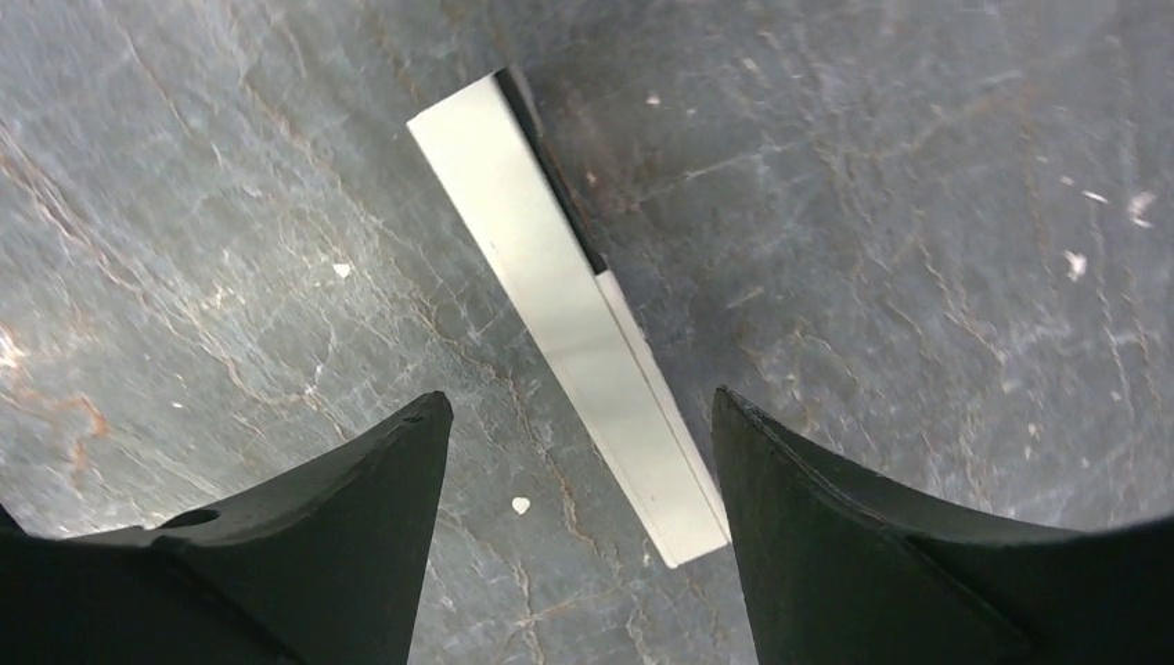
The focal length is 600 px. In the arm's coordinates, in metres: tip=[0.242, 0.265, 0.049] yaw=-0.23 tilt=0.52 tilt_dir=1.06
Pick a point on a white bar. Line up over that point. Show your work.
White bar: pixel (568, 301)
Spot straight below the gripper: (573, 387)
Error right in the picture ≈ -0.002 m
Error up in the picture ≈ 0.024 m
Picture right, in the arm's axes = (cos(yaw), sin(yaw)) = (cos(-0.23), sin(-0.23)) = (0.974, -0.228)
Picture up, in the arm's axes = (-sin(yaw), cos(yaw)) = (0.228, 0.974)
Move = error right × picture right + error up × picture up = -0.002 × (0.974, -0.228) + 0.024 × (0.228, 0.974) = (0.004, 0.024) m
Goal = tip + move = (0.242, 0.265) + (0.004, 0.024) = (0.246, 0.289) m
Length of the move = √(0.004² + 0.024²) = 0.024 m
Lined up before the move (within 0.02 m)? 0.024 ≥ 0.02, so no
